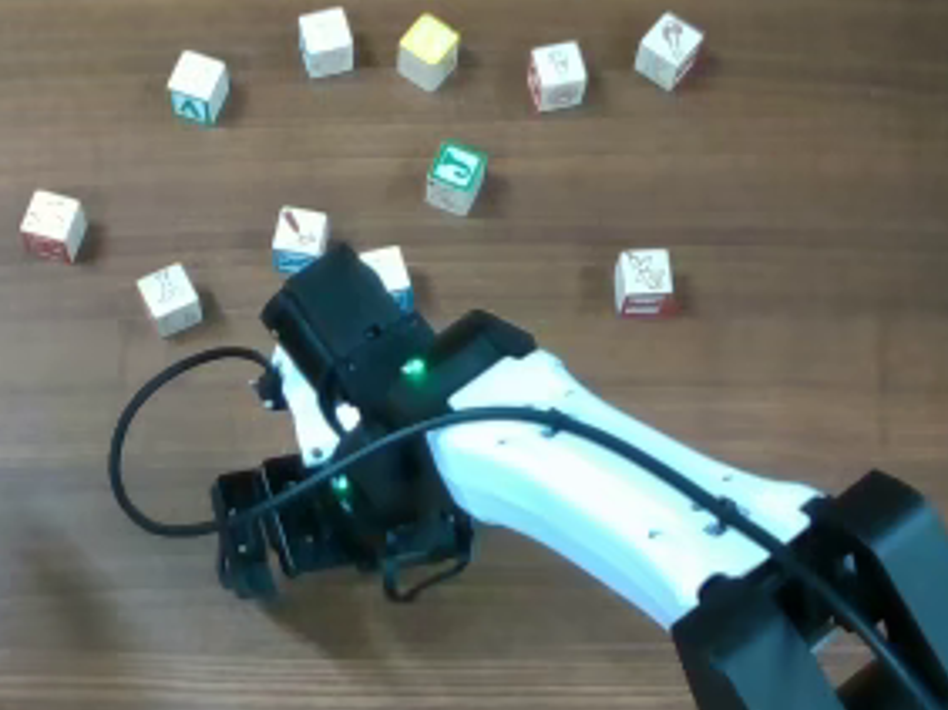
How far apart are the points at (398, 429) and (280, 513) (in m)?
0.157
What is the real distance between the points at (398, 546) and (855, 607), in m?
0.326
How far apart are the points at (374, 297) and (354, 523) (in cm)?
12.6
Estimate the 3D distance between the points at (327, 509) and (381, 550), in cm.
4.0
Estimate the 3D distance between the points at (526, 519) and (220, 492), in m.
0.241
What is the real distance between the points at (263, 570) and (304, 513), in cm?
3.9
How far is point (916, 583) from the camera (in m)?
0.495
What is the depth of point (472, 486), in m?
0.640
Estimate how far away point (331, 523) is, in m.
0.807
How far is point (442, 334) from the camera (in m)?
0.676
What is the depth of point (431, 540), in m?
0.837
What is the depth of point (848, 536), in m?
0.518
